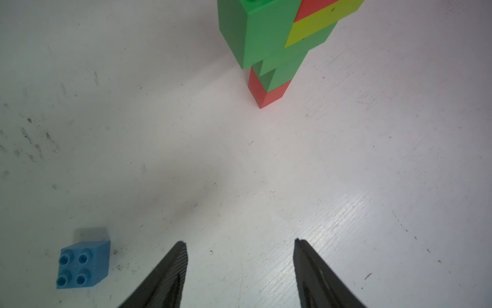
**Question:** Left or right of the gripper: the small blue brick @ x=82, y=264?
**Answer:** left

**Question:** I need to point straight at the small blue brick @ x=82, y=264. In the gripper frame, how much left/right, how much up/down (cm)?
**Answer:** left by 14.2 cm, then down by 6.4 cm

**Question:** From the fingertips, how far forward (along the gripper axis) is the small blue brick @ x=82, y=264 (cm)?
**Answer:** 3.2 cm

